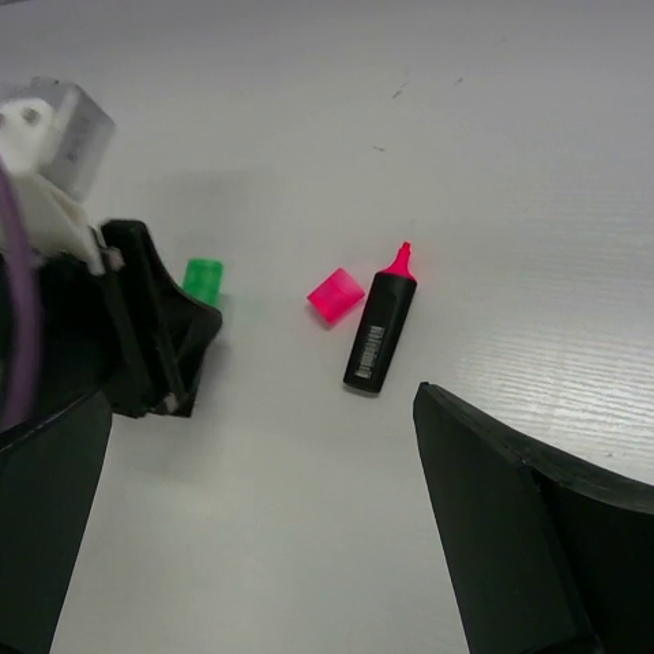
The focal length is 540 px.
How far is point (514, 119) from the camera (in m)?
0.361
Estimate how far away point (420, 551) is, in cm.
28.4
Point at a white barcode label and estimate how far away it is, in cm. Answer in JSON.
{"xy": [375, 333], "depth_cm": 32.5}
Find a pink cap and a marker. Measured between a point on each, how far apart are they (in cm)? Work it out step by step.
Pink cap: pixel (338, 293), depth ≈ 34.6 cm
Marker: pixel (390, 299), depth ≈ 32.8 cm
Offset across the image ≈ 3.0 cm
Depth offset = 34.6 - 32.8 = 1.8 cm
Straight-line distance = √(offset across the image² + depth offset²) = √(3.0² + 1.8²) = 3.5 cm
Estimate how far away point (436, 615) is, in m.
0.270
